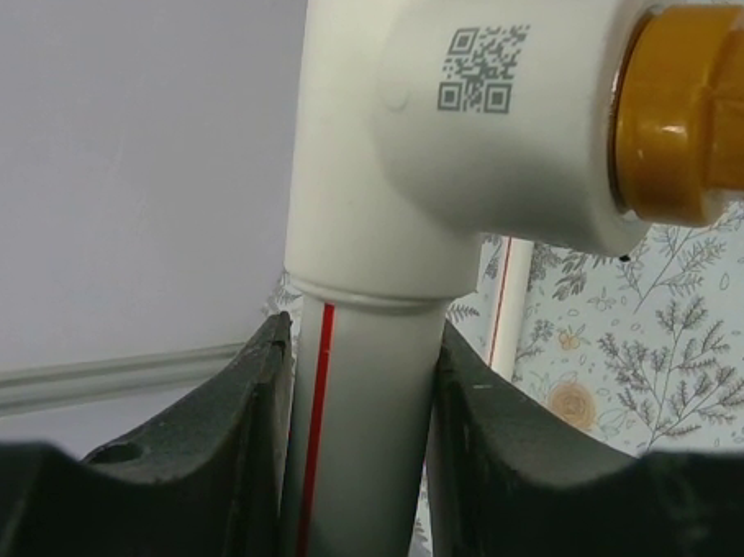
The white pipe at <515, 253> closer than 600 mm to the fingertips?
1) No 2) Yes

2

